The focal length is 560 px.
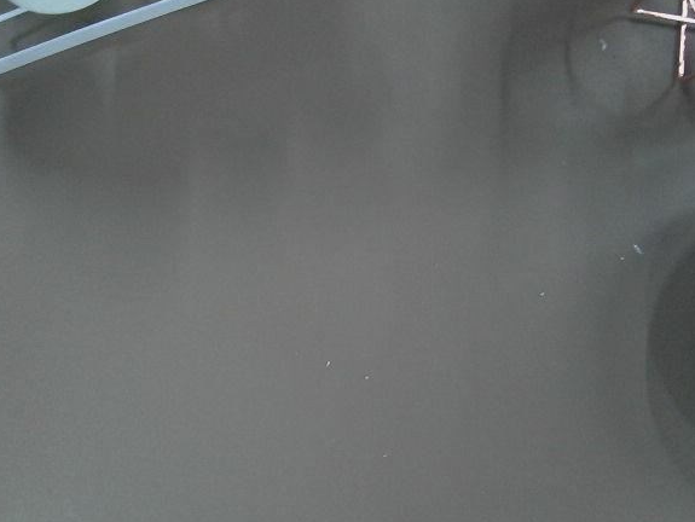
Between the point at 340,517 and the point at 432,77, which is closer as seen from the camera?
the point at 340,517

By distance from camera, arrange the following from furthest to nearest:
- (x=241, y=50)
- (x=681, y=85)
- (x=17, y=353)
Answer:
1. (x=681, y=85)
2. (x=241, y=50)
3. (x=17, y=353)

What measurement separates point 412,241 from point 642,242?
0.167 metres

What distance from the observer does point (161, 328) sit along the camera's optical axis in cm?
36.0

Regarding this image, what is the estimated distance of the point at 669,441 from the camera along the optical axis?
0.393 m

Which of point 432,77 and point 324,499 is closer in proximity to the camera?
point 324,499

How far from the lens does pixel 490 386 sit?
38.5cm

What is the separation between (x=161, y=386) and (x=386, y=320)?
0.152m

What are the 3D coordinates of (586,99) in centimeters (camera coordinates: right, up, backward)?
(17.3, 11.7, -41.1)

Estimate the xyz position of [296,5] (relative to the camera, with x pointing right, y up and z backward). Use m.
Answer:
(-0.035, 0.176, -0.388)

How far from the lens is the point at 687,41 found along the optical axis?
0.412 metres

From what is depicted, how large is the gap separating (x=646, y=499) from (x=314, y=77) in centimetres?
36.8

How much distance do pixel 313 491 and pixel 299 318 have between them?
0.113 meters

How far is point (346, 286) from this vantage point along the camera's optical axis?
377mm

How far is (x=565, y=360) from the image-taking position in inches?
15.51

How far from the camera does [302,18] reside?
388mm

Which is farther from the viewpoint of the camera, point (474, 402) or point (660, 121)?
point (660, 121)

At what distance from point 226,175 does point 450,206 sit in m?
0.154

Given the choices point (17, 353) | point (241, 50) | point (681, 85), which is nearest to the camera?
point (17, 353)

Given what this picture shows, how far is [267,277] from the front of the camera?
371 mm

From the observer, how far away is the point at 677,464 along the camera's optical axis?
1.284 feet

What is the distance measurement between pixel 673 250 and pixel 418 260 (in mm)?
185

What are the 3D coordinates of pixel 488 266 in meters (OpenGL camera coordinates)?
(0.098, -0.004, -0.392)
